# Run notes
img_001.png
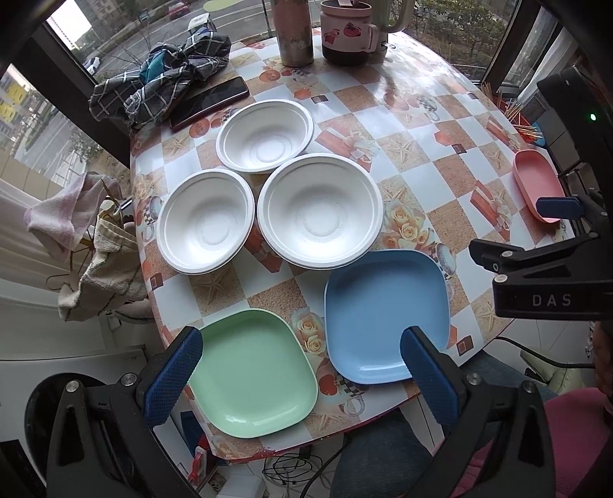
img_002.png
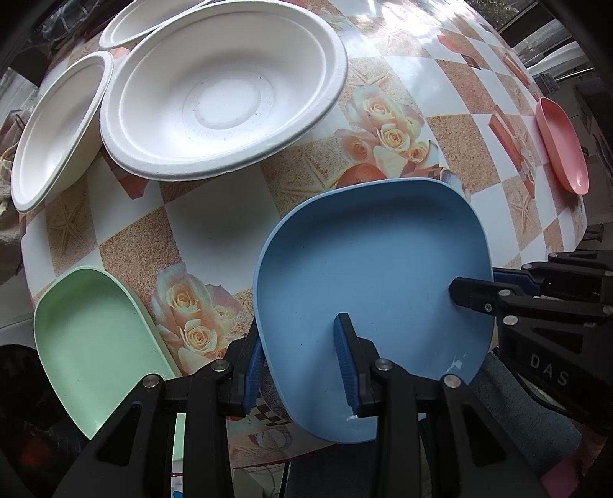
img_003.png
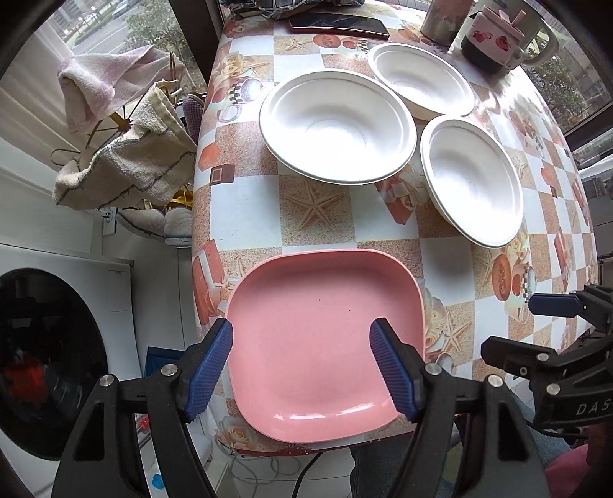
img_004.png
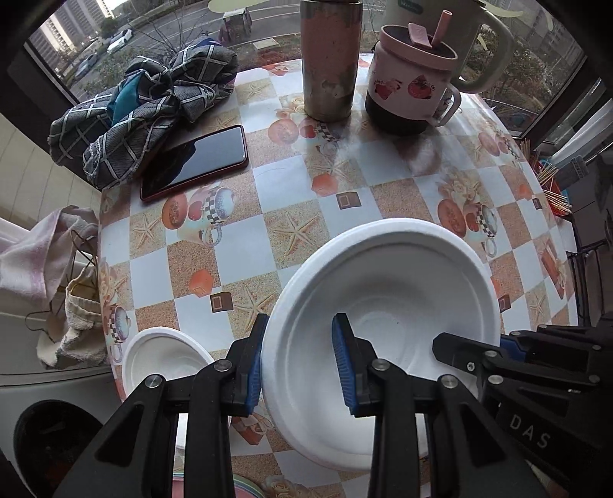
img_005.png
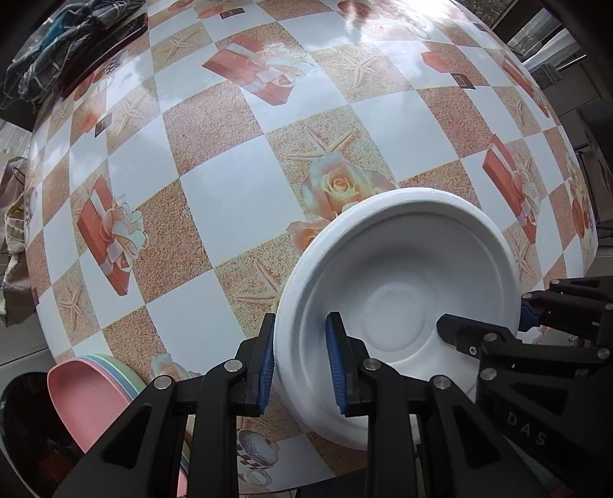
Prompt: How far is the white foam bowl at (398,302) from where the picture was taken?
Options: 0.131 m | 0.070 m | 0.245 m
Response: 0.131 m

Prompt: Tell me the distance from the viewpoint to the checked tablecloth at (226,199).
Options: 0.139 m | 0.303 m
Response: 0.139 m

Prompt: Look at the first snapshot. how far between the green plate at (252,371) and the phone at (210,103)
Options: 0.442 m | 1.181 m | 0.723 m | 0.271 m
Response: 0.442 m

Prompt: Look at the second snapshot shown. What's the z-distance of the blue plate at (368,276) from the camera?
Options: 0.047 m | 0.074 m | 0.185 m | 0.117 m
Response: 0.117 m

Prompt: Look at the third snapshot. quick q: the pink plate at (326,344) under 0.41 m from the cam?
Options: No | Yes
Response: Yes

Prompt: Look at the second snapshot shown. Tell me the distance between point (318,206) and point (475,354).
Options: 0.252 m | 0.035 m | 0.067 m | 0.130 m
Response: 0.130 m

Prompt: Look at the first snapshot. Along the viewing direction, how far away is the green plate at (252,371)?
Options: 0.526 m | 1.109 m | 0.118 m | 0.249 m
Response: 0.249 m

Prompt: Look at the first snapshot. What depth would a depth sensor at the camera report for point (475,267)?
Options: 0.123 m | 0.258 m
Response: 0.258 m

